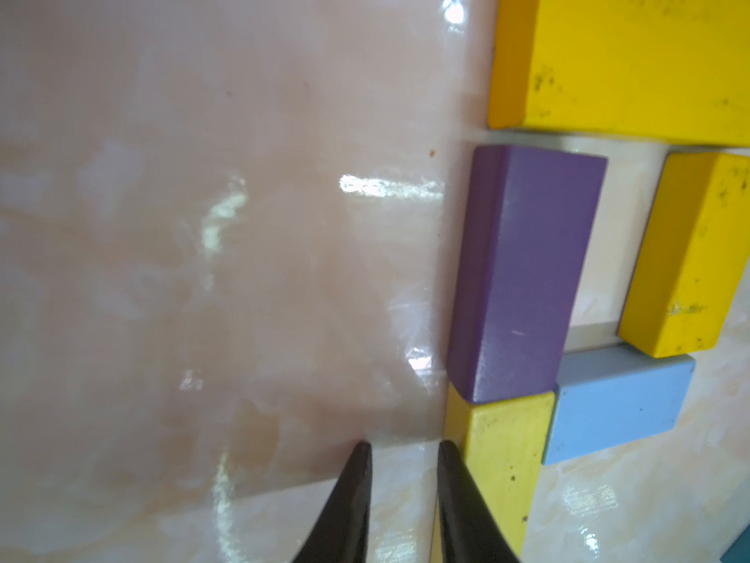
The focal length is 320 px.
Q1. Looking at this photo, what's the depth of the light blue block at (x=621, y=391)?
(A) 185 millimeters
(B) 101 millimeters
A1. (B)

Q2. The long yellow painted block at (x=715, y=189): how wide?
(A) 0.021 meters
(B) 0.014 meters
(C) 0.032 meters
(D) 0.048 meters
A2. (C)

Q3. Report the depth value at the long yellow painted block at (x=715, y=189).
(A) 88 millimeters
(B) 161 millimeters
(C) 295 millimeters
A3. (A)

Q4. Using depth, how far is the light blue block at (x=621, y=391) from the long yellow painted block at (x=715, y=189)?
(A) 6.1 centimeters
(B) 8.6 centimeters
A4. (A)

